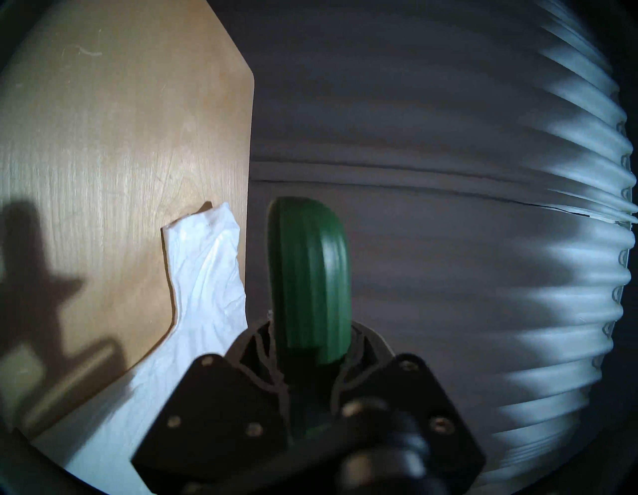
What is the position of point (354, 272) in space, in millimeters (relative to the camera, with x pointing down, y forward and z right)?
(112, 1044, 169)

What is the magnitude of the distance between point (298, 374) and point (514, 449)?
2.136m

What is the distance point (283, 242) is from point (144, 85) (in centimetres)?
20.8

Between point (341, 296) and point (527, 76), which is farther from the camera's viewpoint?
point (527, 76)

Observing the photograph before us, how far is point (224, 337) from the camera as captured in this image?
37.4 centimetres

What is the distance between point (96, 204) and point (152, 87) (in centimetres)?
11.4

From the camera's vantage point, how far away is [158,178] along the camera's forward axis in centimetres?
20.9

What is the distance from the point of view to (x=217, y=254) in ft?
0.996

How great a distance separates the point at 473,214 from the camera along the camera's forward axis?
978mm

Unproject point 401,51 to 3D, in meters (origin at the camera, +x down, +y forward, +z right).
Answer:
(-0.791, 0.872, 0.348)

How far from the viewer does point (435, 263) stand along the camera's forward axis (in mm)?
1019

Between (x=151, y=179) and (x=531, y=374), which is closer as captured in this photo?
(x=151, y=179)

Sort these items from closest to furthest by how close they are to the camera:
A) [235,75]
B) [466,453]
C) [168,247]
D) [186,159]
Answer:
1. [466,453]
2. [168,247]
3. [186,159]
4. [235,75]

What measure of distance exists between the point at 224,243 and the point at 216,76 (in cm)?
21.8

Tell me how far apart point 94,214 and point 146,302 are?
0.094m

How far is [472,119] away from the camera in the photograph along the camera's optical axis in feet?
2.945

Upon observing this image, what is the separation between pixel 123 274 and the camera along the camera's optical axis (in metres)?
0.177

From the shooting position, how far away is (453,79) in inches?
34.49

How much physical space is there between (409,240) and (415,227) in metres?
0.059

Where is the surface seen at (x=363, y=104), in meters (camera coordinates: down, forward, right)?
(-0.563, 0.922, 0.192)

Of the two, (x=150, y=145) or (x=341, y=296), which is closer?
(x=341, y=296)

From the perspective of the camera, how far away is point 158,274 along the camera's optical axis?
0.726ft

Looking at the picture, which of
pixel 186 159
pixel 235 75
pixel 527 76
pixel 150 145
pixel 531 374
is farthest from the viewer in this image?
pixel 531 374
